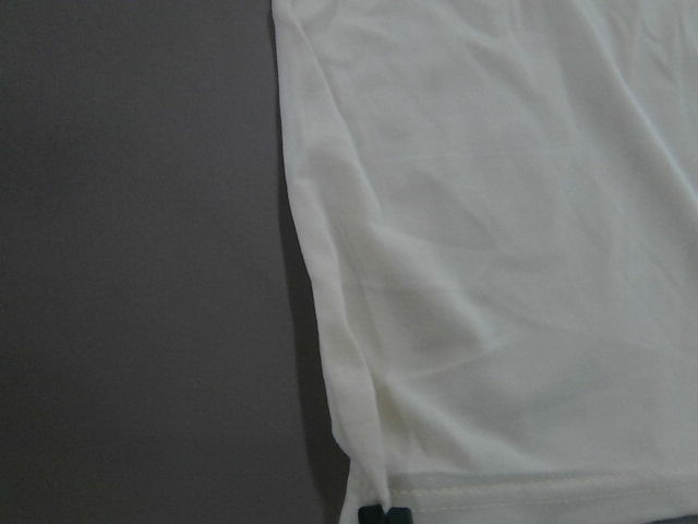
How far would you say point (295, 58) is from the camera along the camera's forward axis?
178 mm

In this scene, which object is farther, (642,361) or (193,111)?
(642,361)

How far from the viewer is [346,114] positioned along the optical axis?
18.0 centimetres

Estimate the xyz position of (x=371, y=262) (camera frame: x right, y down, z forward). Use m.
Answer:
(0.008, -0.001, 0.176)

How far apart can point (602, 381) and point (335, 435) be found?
0.337 ft

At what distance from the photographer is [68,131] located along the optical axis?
0.161 meters

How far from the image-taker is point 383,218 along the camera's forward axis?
0.178 m

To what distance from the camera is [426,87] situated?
7.37 inches

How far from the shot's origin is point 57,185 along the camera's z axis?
0.521ft

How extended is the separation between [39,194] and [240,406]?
0.091m

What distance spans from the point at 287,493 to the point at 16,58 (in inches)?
6.44

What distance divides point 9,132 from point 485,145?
0.160 m

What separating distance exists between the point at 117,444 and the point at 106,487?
0.013 m

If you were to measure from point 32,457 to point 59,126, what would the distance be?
102 mm

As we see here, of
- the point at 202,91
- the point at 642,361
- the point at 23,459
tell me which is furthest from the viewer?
the point at 642,361

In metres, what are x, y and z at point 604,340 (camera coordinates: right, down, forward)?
(0.096, 0.028, 0.191)

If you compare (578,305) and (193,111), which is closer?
(193,111)

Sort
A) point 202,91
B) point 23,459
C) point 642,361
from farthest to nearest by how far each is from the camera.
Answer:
point 642,361 → point 202,91 → point 23,459

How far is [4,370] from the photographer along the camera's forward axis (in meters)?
0.151

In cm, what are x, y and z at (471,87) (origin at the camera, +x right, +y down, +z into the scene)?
(4.6, -6.7, 19.1)

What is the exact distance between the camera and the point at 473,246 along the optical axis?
0.184 meters

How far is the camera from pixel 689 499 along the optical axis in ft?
0.616
